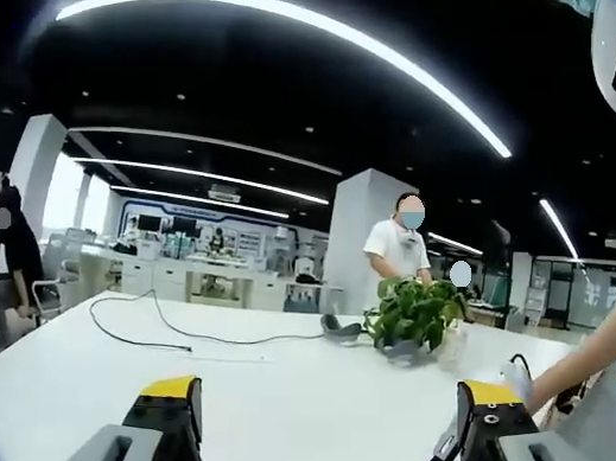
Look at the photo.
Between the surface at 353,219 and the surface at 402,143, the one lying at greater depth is the surface at 353,219.
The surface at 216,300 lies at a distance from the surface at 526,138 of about 5.2 m.
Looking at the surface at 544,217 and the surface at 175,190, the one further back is the surface at 175,190.
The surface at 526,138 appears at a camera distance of 1.6 m.
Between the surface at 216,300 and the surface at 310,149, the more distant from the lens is the surface at 216,300.
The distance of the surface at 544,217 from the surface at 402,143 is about 3.1 m.
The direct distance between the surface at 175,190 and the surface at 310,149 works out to 3.6 m.
